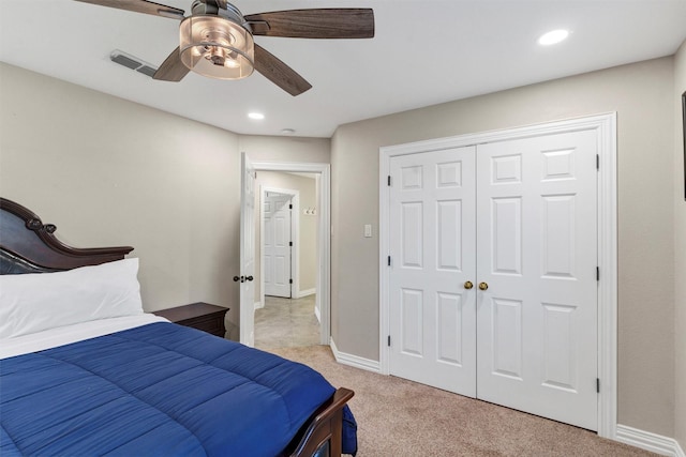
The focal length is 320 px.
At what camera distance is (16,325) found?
69.4 inches

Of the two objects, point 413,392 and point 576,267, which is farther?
point 413,392

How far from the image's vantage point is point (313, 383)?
1349 millimetres

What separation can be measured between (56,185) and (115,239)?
1.78ft

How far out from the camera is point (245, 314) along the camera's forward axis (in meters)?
3.04

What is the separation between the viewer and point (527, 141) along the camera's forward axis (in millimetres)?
2324

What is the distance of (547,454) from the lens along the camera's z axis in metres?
1.89

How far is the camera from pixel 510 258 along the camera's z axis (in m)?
2.39

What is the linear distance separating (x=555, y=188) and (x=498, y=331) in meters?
1.13

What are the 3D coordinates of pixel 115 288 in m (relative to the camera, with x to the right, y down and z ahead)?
(-1.57, 0.41, 2.18)

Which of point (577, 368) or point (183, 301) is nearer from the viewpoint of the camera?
point (577, 368)

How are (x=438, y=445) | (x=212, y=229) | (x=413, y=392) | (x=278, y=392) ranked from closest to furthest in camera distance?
(x=278, y=392) → (x=438, y=445) → (x=413, y=392) → (x=212, y=229)

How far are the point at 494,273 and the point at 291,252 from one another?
425 cm

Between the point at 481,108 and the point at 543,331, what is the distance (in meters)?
1.74

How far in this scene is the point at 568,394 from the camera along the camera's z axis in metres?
2.18

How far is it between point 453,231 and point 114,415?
2.38m

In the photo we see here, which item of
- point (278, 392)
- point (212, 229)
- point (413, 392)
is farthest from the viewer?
point (212, 229)

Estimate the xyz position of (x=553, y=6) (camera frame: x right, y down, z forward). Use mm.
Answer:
(1001, -1054, 1507)

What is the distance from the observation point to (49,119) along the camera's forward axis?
2256 mm

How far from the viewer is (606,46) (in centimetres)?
183

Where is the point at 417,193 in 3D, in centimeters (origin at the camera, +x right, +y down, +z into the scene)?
(66, -31, 279)

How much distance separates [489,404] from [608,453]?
2.32 feet

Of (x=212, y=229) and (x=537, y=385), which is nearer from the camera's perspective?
(x=537, y=385)
